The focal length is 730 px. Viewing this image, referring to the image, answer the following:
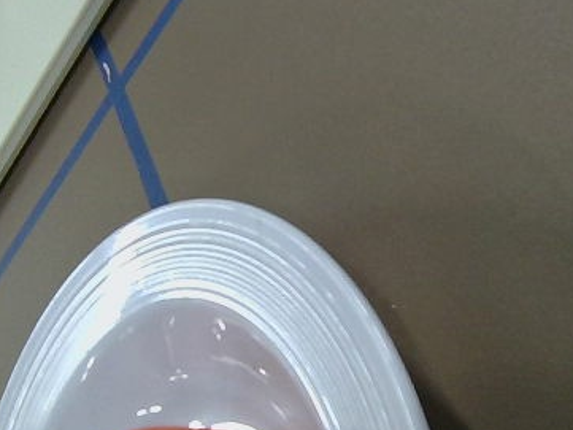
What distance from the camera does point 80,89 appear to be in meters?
0.390

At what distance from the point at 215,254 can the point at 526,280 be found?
0.085 metres

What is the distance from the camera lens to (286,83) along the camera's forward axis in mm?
264

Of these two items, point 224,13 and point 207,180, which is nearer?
point 207,180

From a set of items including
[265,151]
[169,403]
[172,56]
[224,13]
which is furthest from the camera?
[172,56]

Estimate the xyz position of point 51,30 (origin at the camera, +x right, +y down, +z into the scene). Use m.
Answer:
(-0.132, -0.104, 0.432)

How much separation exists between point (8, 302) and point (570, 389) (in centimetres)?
30.9

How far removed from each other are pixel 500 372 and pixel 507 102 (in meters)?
0.071

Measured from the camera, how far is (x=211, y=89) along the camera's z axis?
0.297 metres

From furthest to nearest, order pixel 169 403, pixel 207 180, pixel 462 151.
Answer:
pixel 207 180, pixel 169 403, pixel 462 151

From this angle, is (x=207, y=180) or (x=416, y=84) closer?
(x=416, y=84)

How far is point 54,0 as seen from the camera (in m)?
0.442

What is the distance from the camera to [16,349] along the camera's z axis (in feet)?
1.205

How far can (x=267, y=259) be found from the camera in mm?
189

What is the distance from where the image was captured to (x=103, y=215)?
33.8 centimetres

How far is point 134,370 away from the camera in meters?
0.239

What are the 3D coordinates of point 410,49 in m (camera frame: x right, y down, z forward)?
(0.038, -0.050, 0.223)

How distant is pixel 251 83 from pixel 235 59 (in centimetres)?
1.7

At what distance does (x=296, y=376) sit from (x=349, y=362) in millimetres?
19

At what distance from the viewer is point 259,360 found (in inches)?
7.87

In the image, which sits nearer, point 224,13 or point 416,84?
point 416,84

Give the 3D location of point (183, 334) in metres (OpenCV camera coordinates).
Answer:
(-0.031, 0.036, 0.223)

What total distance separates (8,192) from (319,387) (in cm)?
31.3
